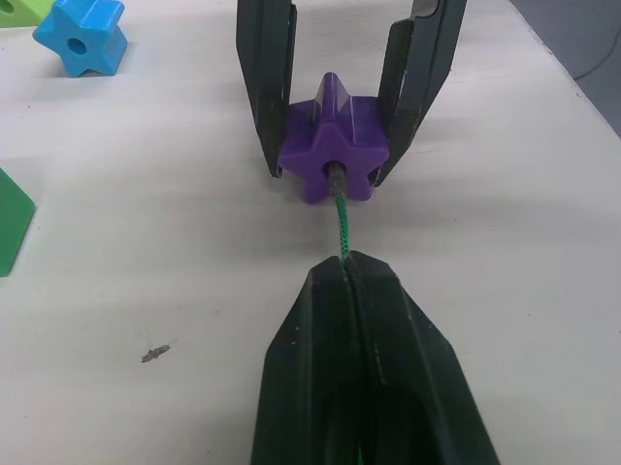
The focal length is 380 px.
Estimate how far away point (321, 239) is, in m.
0.119
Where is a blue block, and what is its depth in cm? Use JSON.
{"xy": [81, 29], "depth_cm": 16.4}
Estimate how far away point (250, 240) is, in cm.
12.0
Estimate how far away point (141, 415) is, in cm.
9.2
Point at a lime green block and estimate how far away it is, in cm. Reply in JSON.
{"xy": [16, 203], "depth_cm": 12.4}
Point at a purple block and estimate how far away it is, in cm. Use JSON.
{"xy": [333, 128], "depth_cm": 10.6}
